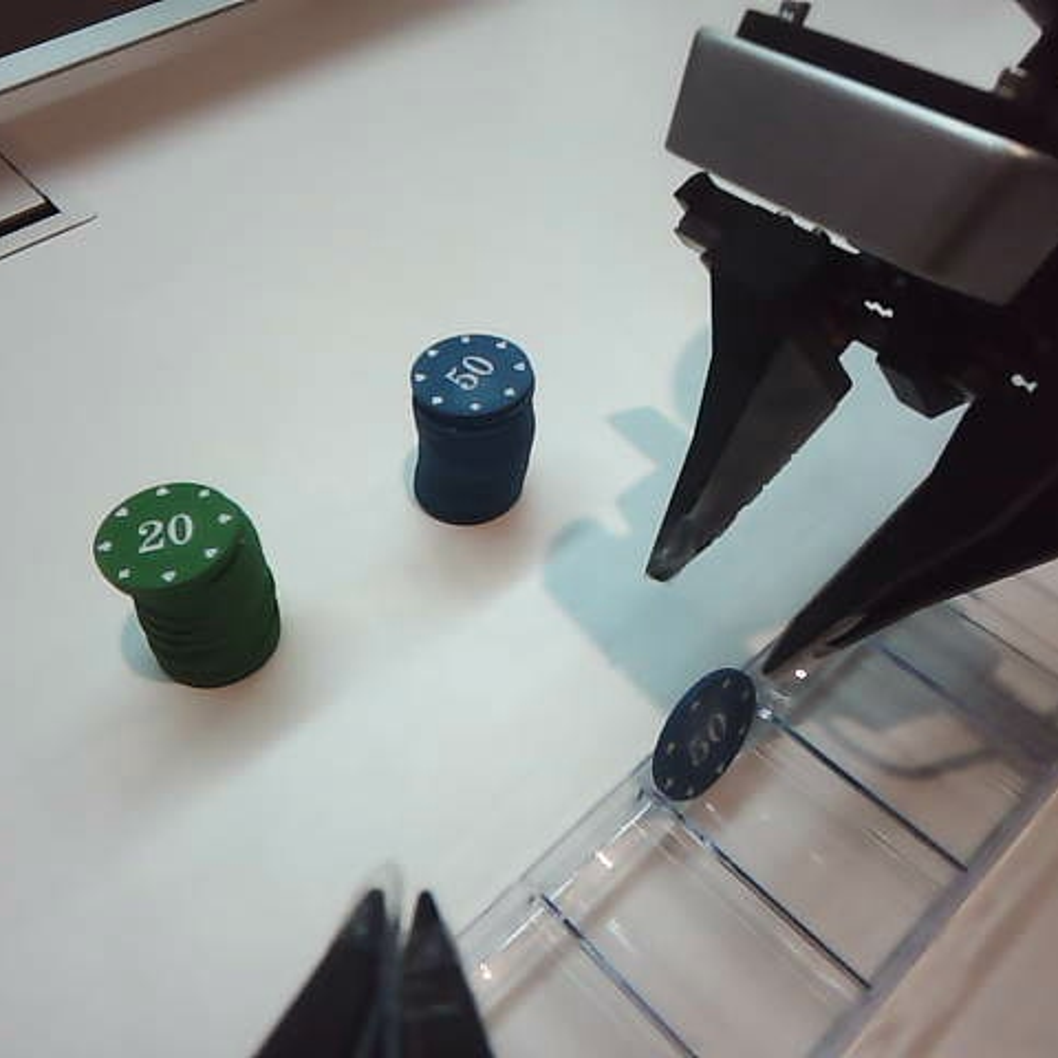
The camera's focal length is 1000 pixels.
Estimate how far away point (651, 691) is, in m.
0.29
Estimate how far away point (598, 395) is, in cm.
37.7
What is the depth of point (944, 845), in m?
0.26
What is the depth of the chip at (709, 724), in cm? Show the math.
True size ≈ 3.7 cm
Edge pixels: (663, 794), (744, 673)
Apparent size = √((744 - 663)² + (794 - 673)²) = 146 px
Distance from the camera = focal length × true size / apparent size = 1000 × 3.7 / 146 = 25.3 cm
